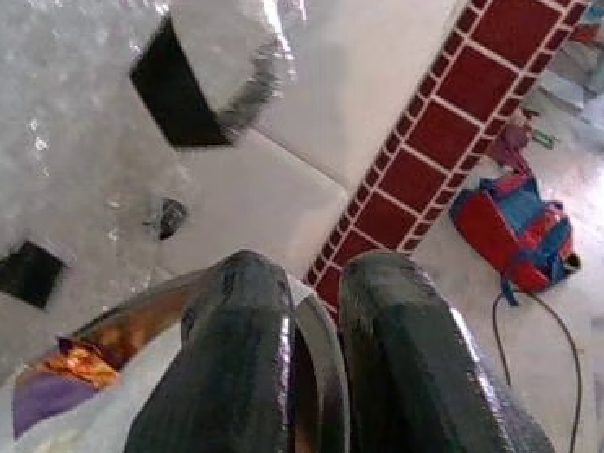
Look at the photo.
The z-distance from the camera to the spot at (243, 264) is 9cm.
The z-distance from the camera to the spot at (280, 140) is 60cm.
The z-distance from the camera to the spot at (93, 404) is 15cm.
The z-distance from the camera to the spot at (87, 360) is 17cm.
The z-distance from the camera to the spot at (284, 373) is 7cm.
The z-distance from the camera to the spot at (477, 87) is 51cm.
